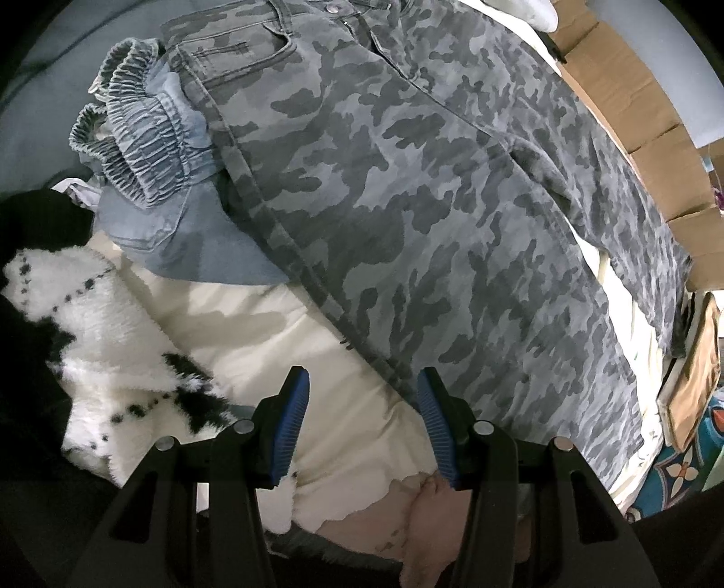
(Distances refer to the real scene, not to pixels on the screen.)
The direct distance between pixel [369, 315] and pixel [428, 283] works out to 6 centimetres.
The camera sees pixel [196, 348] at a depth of 24 centimetres.
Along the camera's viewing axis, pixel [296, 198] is 21 centimetres out.
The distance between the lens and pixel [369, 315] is 24 centimetres.
